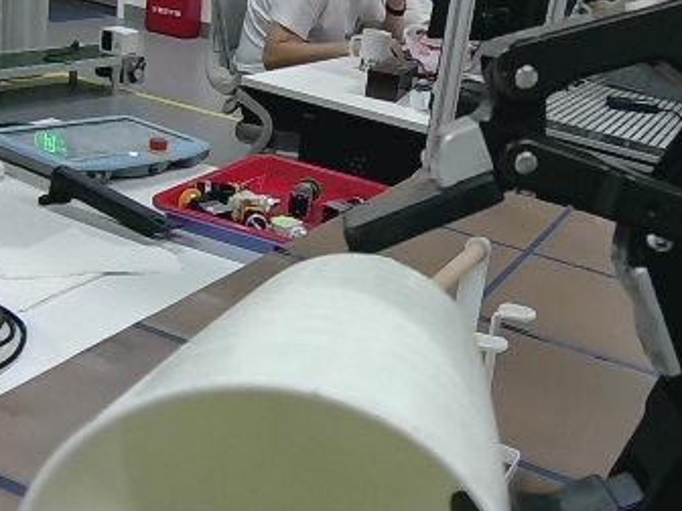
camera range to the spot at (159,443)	19.0 centimetres
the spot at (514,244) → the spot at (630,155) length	97.3 centimetres
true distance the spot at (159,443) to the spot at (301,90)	222.3 centimetres
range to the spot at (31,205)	132.9 centimetres
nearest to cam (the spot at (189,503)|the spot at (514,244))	the spot at (189,503)
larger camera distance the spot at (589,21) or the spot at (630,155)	the spot at (630,155)
